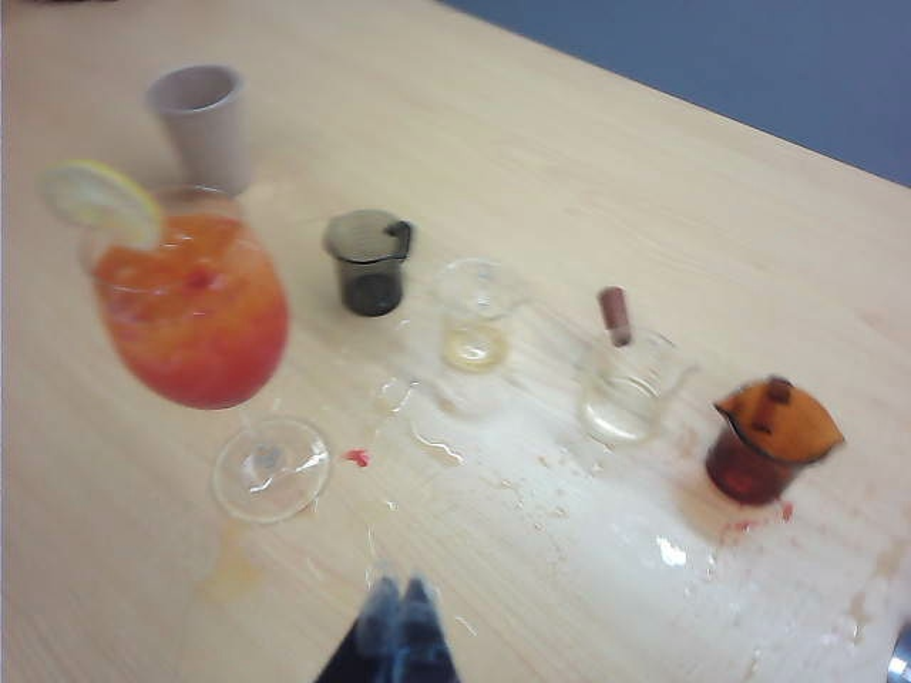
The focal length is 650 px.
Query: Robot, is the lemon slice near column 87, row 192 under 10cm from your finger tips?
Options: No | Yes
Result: No
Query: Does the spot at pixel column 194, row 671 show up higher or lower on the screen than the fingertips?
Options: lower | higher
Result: lower
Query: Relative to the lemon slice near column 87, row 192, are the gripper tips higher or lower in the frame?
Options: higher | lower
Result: lower
